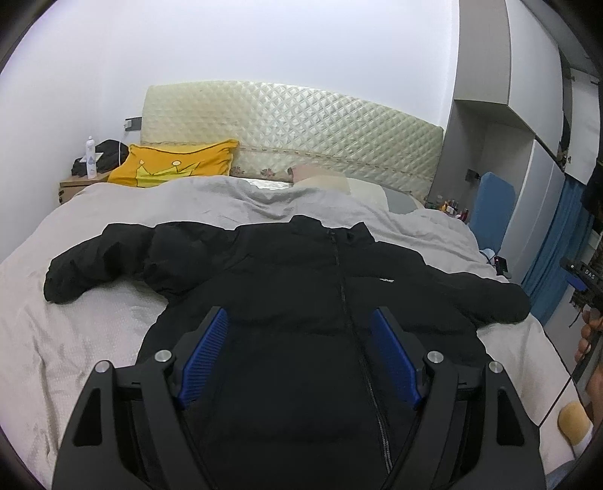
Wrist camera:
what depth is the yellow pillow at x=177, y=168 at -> Looking through the camera, the yellow pillow at x=177, y=168 is about 85.7 cm away.
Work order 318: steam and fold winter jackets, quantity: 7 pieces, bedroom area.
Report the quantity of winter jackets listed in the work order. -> The work order lists 7 pieces.
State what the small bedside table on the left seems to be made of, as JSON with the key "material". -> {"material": "wood"}
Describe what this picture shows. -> A black jacket is spread out on a bed with a padded headboard, with a gripper's dark jaws with blue pads in the foreground.
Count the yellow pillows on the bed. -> There is one yellow pillow on the bed.
